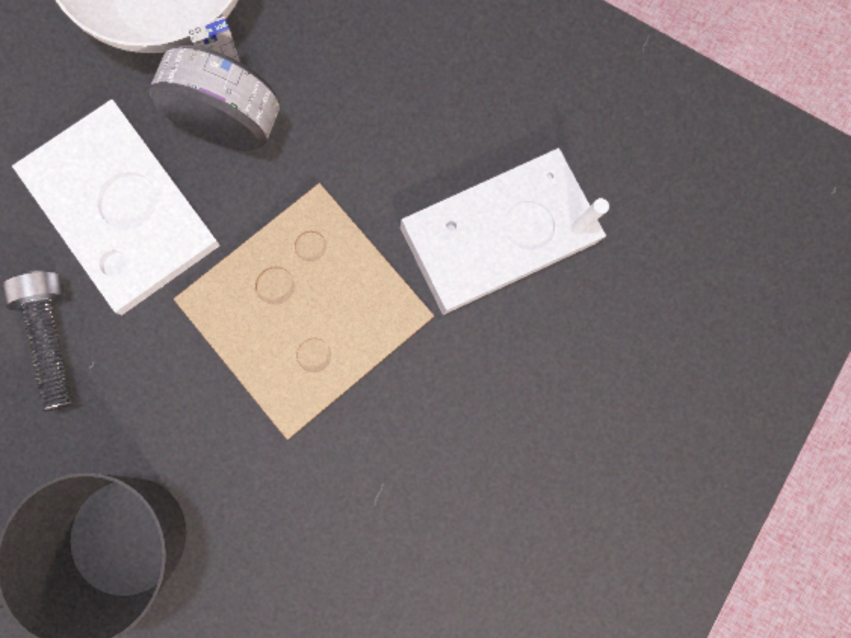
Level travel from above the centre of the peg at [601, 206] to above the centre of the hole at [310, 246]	7.5 inches
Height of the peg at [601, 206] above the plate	2.0 inches
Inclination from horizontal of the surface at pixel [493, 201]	0°
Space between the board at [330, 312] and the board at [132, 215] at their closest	0.5 inches
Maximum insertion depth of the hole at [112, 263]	0.4 inches
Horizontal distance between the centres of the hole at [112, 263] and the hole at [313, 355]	6.2 inches
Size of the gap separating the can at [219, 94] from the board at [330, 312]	1.8 inches
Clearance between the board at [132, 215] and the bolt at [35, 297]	0.6 inches
